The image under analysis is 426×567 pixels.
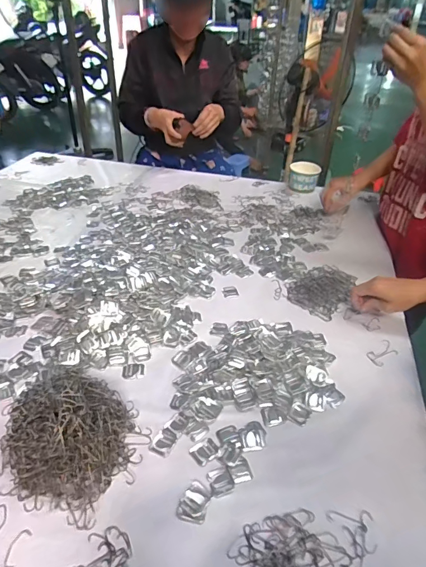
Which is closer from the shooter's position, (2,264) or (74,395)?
(74,395)

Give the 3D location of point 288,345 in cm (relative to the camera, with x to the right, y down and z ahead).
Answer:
(13.1, 10.8, 69.7)

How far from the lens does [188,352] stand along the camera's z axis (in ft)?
2.31

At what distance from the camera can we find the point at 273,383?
64.6 cm

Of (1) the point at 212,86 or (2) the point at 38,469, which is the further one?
(1) the point at 212,86

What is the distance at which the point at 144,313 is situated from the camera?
0.75 metres

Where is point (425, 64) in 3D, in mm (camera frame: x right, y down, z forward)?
(360, -372, 684)

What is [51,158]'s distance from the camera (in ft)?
4.72

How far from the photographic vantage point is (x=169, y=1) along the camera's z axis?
133.8cm

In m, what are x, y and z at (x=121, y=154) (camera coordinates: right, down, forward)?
(-0.564, -0.790, 2.476)

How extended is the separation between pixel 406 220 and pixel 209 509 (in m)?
0.77

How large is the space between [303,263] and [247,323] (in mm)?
266

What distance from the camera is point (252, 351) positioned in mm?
685

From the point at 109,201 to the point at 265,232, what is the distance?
46.5 centimetres

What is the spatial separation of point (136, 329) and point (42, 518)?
0.32 metres

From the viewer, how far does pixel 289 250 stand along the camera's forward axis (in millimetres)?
991

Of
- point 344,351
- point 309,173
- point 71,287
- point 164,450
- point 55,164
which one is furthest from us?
point 55,164

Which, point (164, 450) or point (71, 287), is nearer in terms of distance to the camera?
point (164, 450)

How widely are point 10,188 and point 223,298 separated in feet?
2.67

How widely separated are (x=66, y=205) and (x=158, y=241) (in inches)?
14.10

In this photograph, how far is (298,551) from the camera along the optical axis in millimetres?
458

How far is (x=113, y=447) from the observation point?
0.53 meters

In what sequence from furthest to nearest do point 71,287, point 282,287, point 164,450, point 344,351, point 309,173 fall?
point 309,173
point 282,287
point 71,287
point 344,351
point 164,450
